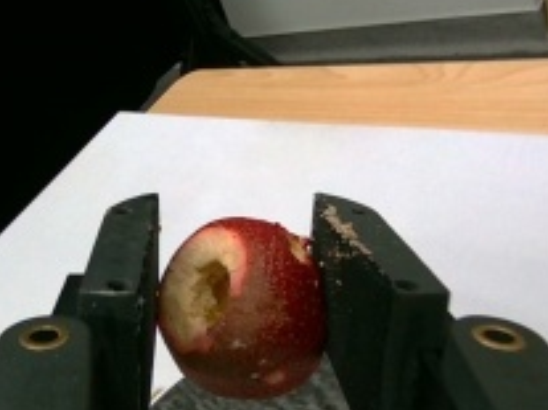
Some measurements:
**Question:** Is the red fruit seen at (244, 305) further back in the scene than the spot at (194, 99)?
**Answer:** Nope

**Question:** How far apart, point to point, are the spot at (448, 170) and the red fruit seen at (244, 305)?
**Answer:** 0.277 meters

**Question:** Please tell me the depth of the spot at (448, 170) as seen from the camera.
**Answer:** 0.339 meters

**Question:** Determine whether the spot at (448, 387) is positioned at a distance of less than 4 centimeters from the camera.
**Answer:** Nope

